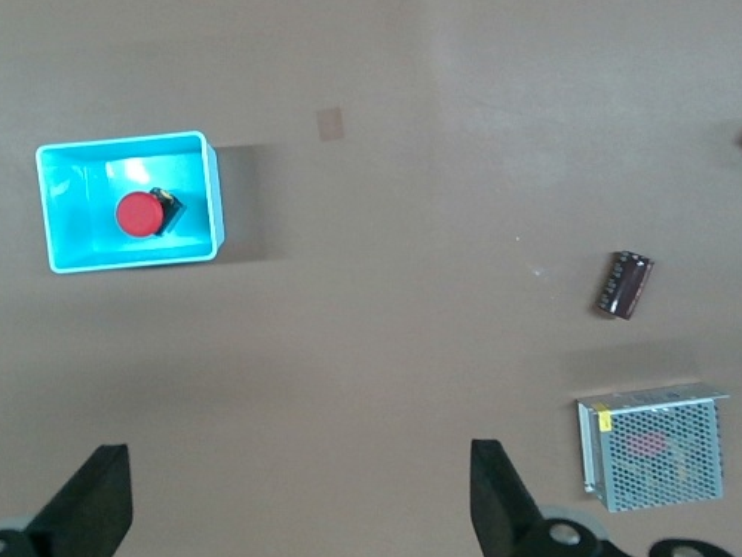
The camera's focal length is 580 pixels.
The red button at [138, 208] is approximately 40 mm in width.
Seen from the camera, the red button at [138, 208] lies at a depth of 472 mm.
